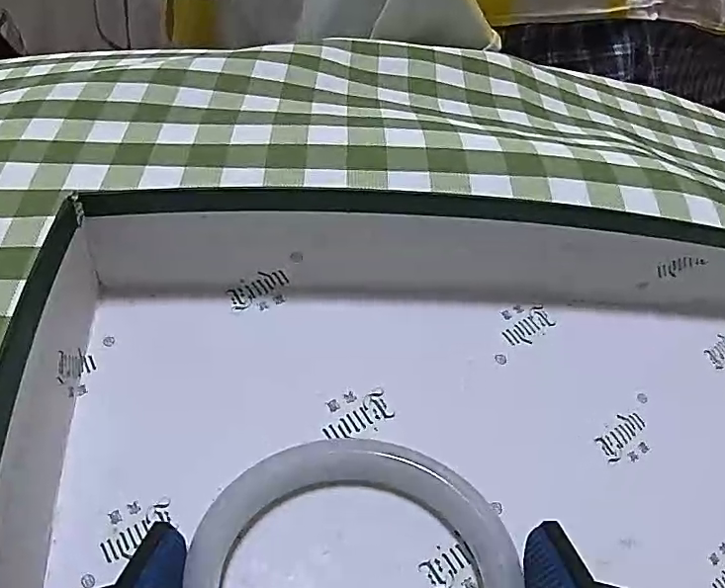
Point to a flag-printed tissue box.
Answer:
Not in the image.
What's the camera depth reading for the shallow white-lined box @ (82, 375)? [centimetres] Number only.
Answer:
14.6
